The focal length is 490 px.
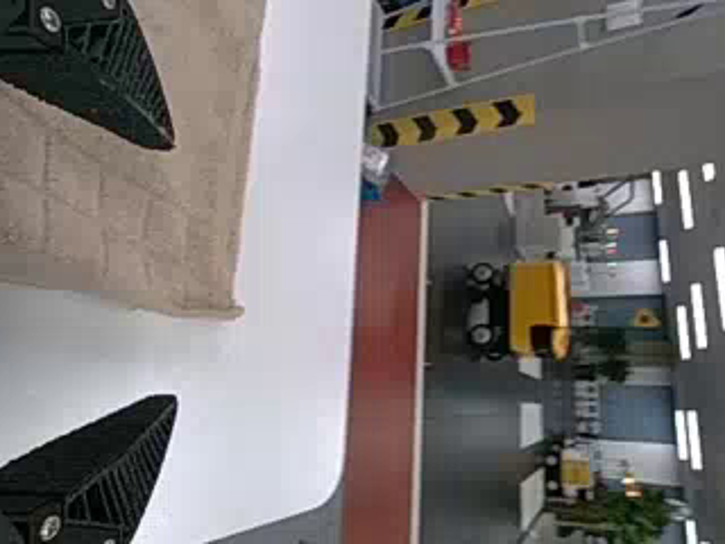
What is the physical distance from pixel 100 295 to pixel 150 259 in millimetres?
33

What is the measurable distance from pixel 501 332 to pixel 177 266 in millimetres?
3891

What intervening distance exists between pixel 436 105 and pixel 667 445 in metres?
13.470

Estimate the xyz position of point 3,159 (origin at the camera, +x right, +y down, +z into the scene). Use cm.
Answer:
(-14.2, -4.4, 19.5)

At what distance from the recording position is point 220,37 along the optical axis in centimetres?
29.3

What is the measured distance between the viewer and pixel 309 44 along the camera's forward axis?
0.434m

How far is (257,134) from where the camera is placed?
14.20 inches

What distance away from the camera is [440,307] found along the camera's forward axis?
3444 millimetres

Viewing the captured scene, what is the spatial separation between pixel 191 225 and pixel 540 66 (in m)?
2.135

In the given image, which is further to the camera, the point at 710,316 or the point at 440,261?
the point at 710,316

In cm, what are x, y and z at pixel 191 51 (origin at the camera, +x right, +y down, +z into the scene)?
(-9.7, -12.6, 27.9)

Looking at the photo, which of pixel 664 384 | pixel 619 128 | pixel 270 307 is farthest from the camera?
pixel 664 384

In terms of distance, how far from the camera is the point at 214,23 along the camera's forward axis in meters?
0.287

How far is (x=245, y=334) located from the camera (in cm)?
33.8

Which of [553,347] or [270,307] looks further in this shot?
[553,347]

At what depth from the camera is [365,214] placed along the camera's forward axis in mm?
2393

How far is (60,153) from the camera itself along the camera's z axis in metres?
0.215

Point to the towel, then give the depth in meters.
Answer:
(109, 214), 0.237 meters
